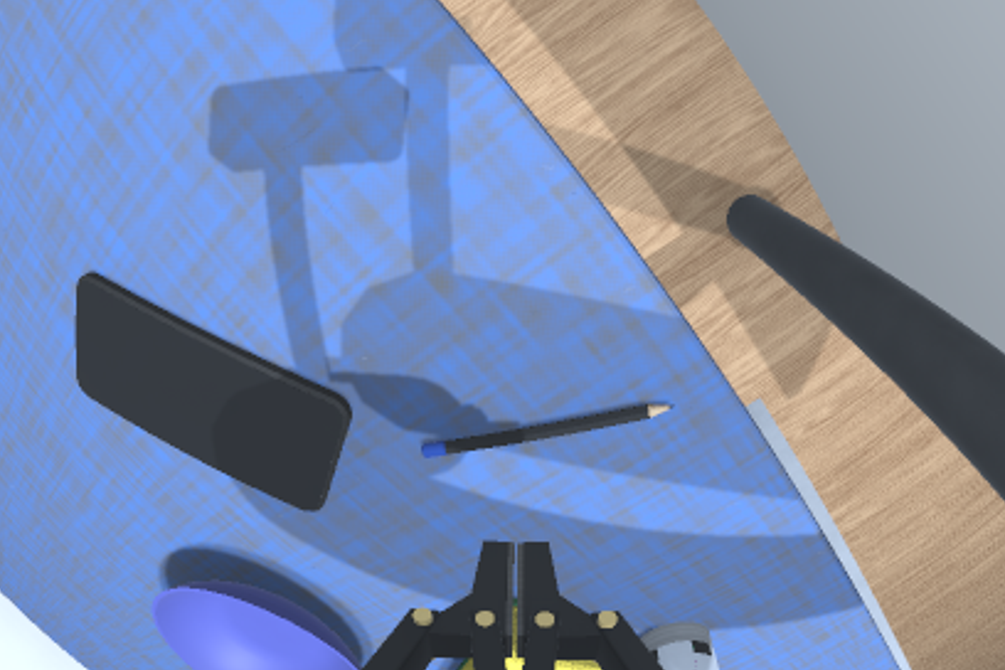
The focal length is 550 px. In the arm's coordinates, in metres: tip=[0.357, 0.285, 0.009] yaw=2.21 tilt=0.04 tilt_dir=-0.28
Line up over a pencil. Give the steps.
Pencil: at (543, 429)
Where the gripper would land: (525, 395)
Offset right in the image ≈ 0.008 m
Offset up in the image ≈ -0.013 m
Image right, in the arm's axes = (cos(yaw), sin(yaw)) = (cos(2.21), sin(2.21)) = (-0.597, 0.803)
Image up, in the arm's axes = (-sin(yaw), cos(yaw)) = (-0.803, -0.597)
Move = offset right * image right + offset up * image up = 0.008 * (-0.597, 0.803) + (-0.013) * (-0.803, -0.597) = (0.006, 0.014) m
New position = tip + move = (0.357, 0.285) + (0.006, 0.014) = (0.363, 0.299) m
Distance to move = sqrt(0.006^2 + 0.014^2) = 0.015 m
Already lined up (within 0.02 m)? 0.015 < 0.02, so yes
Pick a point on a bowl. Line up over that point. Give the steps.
Bowl: at (257, 646)
Where the gripper would land: (525, 395)
Offset right in the image ≈ -0.192 m
Offset up in the image ≈ -0.235 m
Image right, in the arm's axes = (cos(yaw), sin(yaw)) = (cos(2.21), sin(2.21)) = (-0.597, 0.803)
Image up, in the arm's axes = (-sin(yaw), cos(yaw)) = (-0.803, -0.597)
Move = offset right * image right + offset up * image up = -0.192 * (-0.597, 0.803) + (-0.235) * (-0.803, -0.597) = (0.303, -0.014) m
New position = tip + move = (0.357, 0.285) + (0.303, -0.014) = (0.660, 0.271) m
Distance to move = sqrt(0.303^2 + (-0.014)^2) = 0.303 m
Already lined up (within 0.02 m)? 0.303 >= 0.02, so no
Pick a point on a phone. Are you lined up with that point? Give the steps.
Phone: at (208, 395)
Where the gripper would land: (525, 395)
Offset right in the image ≈ -0.149 m
Offset up in the image ≈ -0.006 m
Image right, in the arm's axes = (cos(yaw), sin(yaw)) = (cos(2.21), sin(2.21)) = (-0.597, 0.803)
Image up, in the arm's axes = (-sin(yaw), cos(yaw)) = (-0.803, -0.597)
Move = offset right * image right + offset up * image up = -0.149 * (-0.597, 0.803) + (-0.006) * (-0.803, -0.597) = (0.094, -0.116) m
New position = tip + move = (0.357, 0.285) + (0.094, -0.116) = (0.451, 0.169) m
Distance to move = sqrt(0.094^2 + (-0.116)^2) = 0.149 m
Lined up (within 0.02 m)? 0.149 >= 0.02, so no
